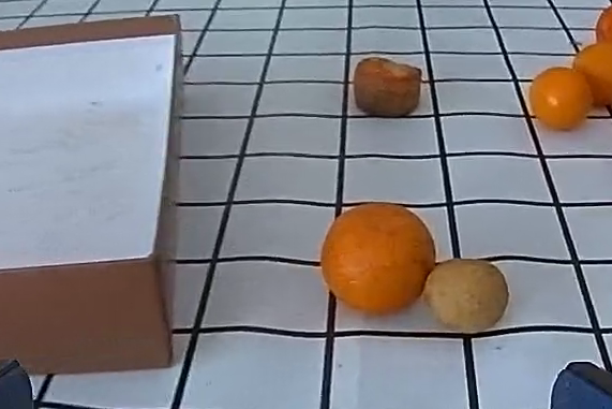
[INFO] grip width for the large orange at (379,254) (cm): 4
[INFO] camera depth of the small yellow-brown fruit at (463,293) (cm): 26
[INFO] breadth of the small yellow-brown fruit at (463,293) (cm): 3
